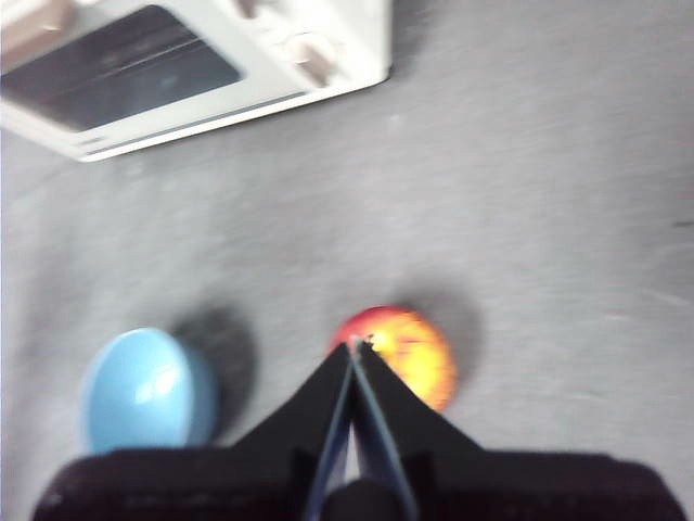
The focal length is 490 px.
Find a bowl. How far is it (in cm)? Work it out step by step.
Position in the image: (146, 392)
Endpoints: (85, 393), (214, 383)
Size in pixels = √((214 - 85)² + (393 - 383)²) = 129 px
True size ≈ 11.0 cm
Distance from the camera = focal length · true size / size in pixels = 490 · 11.0 / 129 = 41.8 cm
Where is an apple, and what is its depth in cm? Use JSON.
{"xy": [403, 352], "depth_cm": 27.7}
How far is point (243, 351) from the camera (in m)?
0.412
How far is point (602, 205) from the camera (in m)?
0.305
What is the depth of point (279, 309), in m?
0.404
